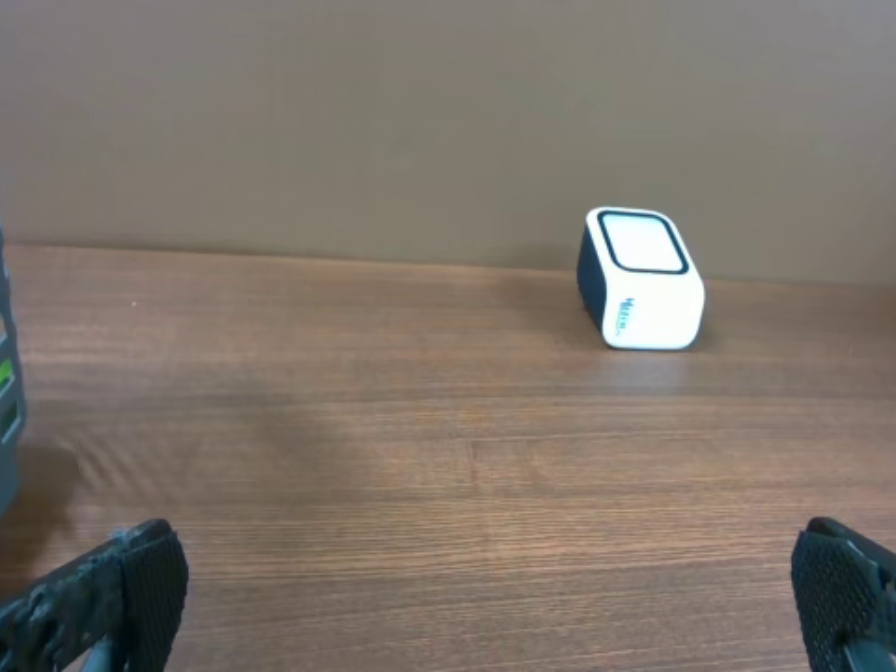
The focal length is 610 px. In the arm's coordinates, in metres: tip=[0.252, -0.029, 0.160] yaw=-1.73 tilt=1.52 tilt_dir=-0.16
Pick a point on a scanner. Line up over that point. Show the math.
Scanner: at (644, 280)
Where the gripper would land: below the image
Gap right in the image ~ 0.135 m
Gap up in the image ~ 0.393 m
Image right, in the arm's axes = (cos(yaw), sin(yaw)) = (cos(-1.73), sin(-1.73)) = (-0.159, -0.987)
Image up, in the arm's axes = (-sin(yaw), cos(yaw)) = (0.987, -0.159)
Move = gap right * image right + gap up * image up = 0.135 * (-0.159, -0.987) + 0.393 * (0.987, -0.159) = (0.366, -0.196) m
Target = tip + move = (0.252, -0.029) + (0.366, -0.196) = (0.618, -0.225) m
Length of the move = sqrt(0.366**2 + (-0.196)**2) = 0.415 m
Lined up already (within 0.02 m)? 0.415 >= 0.02, so no
